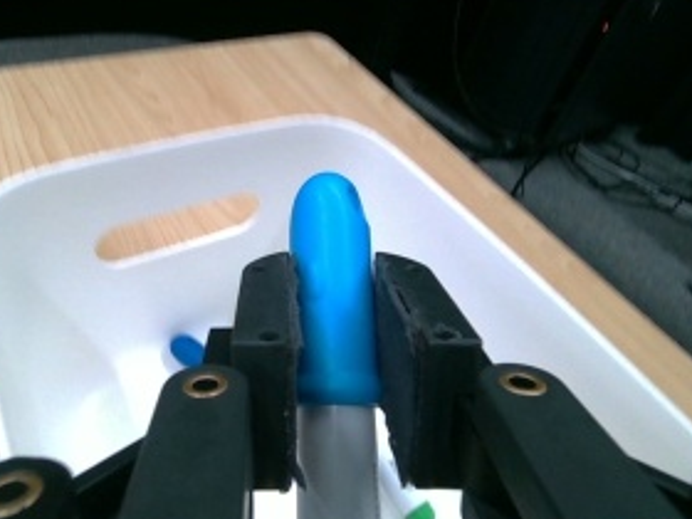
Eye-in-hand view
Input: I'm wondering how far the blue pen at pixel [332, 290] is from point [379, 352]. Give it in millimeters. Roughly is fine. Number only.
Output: 16
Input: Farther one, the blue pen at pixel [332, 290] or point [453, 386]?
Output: blue pen at pixel [332, 290]
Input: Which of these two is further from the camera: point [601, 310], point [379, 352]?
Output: point [601, 310]
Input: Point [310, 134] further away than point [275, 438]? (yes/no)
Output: Yes.
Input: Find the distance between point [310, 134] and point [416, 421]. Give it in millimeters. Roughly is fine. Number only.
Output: 194
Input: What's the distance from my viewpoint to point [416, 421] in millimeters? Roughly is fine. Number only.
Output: 79
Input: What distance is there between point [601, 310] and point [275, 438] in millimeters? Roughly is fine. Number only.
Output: 406
